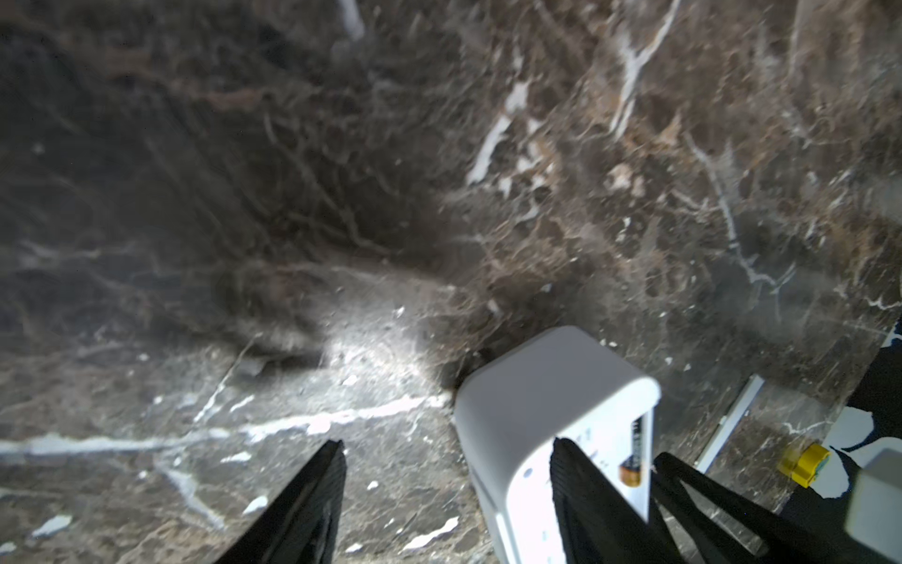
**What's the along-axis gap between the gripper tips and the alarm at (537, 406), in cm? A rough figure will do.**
2 cm.

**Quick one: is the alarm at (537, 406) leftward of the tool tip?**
No.

